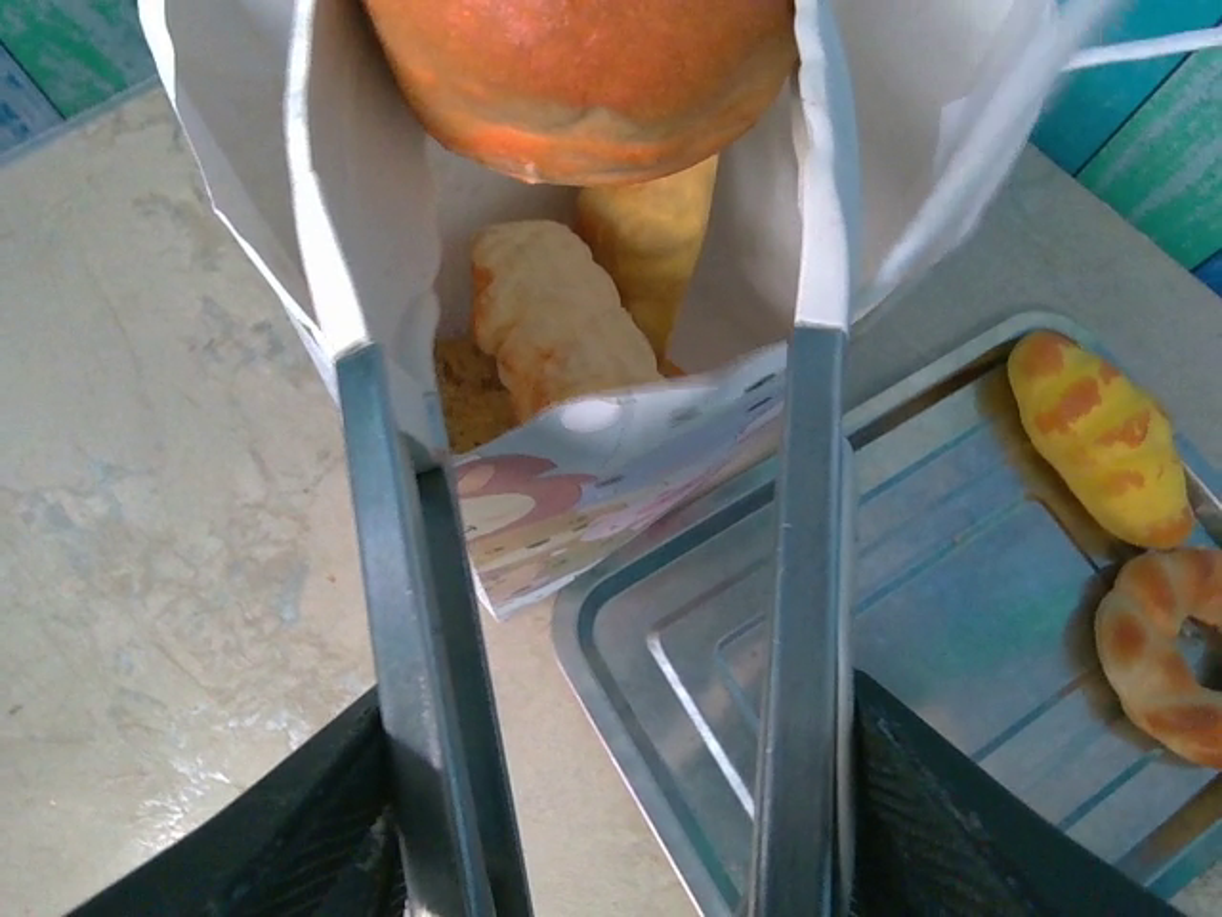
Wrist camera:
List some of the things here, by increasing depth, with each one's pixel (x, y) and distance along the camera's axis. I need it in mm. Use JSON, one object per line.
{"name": "twisted bread", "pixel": [1138, 623], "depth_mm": 355}
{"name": "twisted bread", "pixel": [1110, 442], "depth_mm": 373}
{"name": "gray plastic tray", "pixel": [978, 579], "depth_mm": 382}

